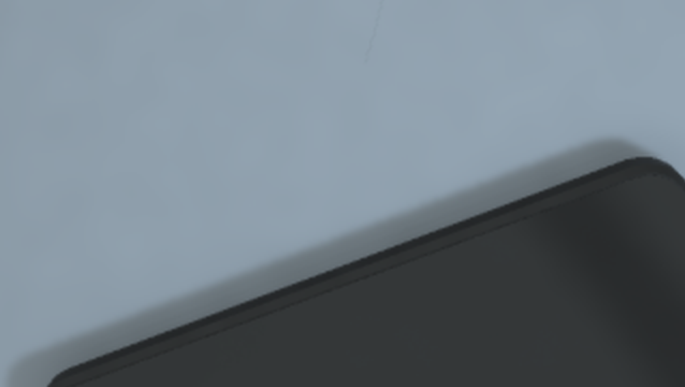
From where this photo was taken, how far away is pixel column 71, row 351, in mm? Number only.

248

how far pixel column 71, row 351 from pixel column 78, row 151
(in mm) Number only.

48

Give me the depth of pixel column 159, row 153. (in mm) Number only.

232

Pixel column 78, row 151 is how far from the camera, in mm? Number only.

232

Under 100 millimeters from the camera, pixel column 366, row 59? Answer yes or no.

No.

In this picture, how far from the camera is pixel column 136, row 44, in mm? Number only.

224

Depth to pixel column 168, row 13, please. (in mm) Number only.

222

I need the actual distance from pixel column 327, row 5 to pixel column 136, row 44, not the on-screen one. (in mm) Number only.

41

